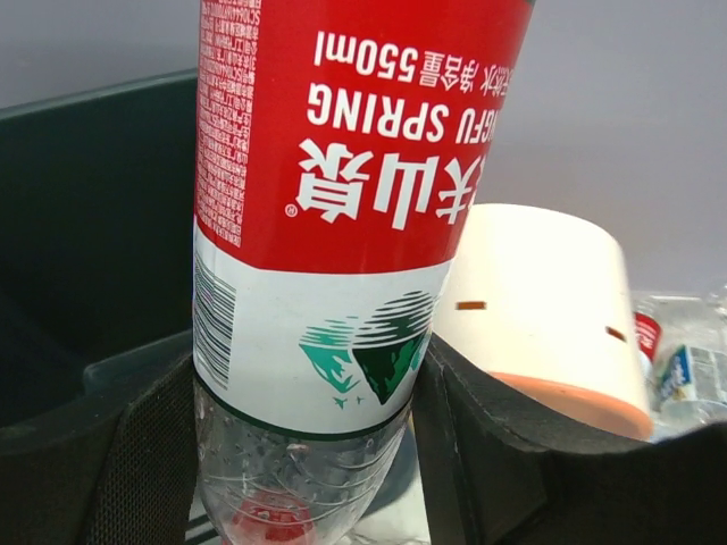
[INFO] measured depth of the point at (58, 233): 40.1 cm
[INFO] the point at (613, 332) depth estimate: 39.3 cm
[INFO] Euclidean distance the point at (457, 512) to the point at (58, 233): 41.9 cm
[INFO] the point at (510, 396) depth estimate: 9.4 cm
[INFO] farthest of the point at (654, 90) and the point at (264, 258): The point at (654, 90)
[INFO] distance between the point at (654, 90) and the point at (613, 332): 20.3 cm
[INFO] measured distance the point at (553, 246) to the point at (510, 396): 35.4 cm
